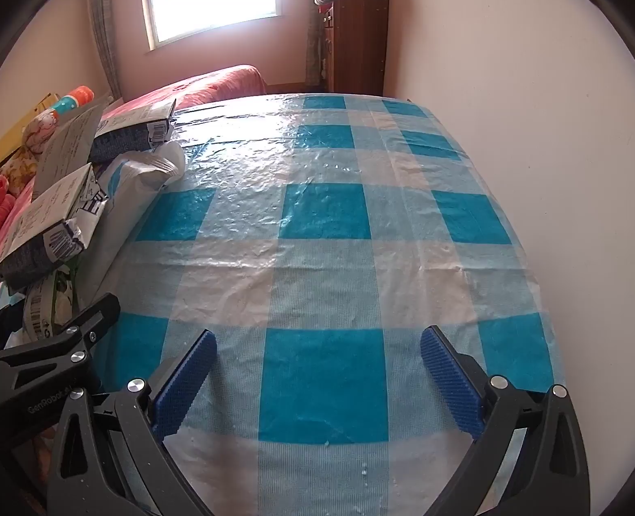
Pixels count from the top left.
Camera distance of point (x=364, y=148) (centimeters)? 21.8 cm
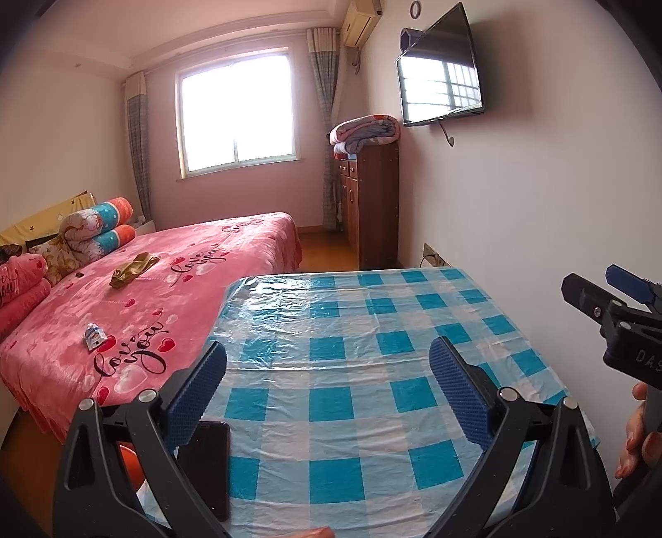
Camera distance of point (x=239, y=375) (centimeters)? 34.7 cm
